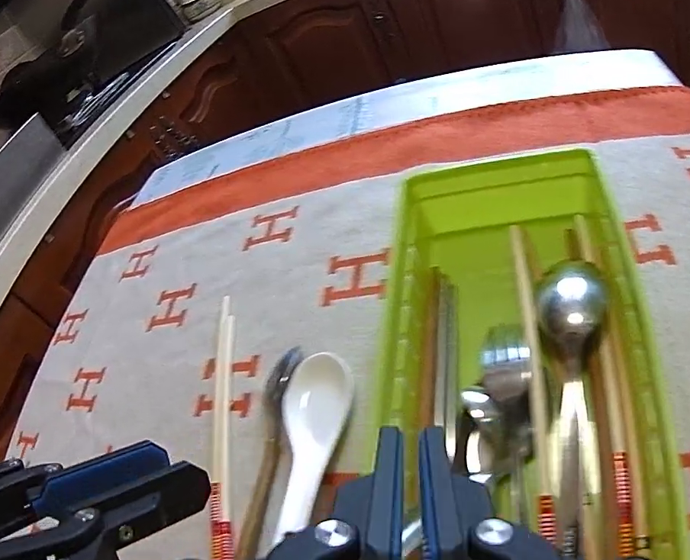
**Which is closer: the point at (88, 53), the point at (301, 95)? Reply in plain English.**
I'd say the point at (88, 53).

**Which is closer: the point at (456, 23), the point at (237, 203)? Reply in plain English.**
I'd say the point at (237, 203).

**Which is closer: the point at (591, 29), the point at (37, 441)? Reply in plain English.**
I'd say the point at (37, 441).

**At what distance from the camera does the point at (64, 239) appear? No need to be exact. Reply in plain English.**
About 58 cm from the camera.

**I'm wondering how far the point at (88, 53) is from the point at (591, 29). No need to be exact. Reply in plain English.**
Around 104 cm.

